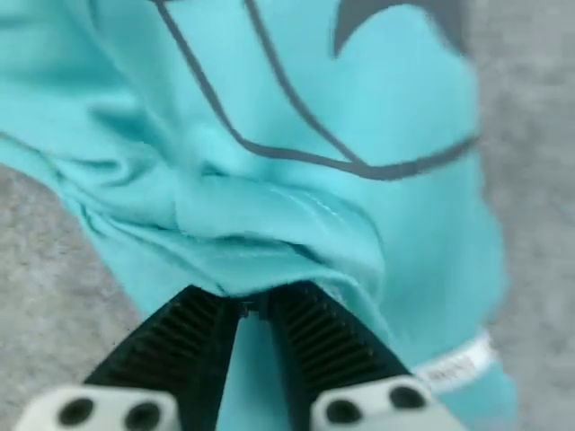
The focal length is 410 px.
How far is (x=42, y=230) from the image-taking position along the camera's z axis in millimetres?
132

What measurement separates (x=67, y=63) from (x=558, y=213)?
0.172 meters

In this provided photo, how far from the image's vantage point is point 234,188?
125 millimetres

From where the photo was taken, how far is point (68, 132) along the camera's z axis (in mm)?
114

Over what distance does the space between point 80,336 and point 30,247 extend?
39 mm

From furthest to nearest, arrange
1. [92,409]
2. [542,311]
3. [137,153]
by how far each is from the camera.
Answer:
[542,311], [137,153], [92,409]

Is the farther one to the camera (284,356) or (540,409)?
(540,409)

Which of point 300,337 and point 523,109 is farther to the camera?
point 523,109

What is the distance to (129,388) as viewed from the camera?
78mm

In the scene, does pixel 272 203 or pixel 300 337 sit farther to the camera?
pixel 272 203

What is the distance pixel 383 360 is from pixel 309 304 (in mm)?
28

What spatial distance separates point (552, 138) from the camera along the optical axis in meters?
0.141

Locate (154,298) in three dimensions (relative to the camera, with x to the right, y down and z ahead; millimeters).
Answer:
(-43, 30, 137)

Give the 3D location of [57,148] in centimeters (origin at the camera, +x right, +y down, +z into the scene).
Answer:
(-6.3, -1.7, 11.5)

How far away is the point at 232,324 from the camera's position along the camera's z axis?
0.363 feet

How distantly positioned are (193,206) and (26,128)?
49 millimetres

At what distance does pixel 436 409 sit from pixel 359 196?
0.069 meters

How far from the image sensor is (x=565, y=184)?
0.149 meters

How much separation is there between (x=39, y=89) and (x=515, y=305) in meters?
0.186

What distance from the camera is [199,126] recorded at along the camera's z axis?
0.120 meters

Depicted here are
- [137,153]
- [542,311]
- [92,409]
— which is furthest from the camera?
[542,311]

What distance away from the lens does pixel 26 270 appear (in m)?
0.137

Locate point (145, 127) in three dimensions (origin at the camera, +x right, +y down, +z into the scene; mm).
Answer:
(-40, -24, 119)
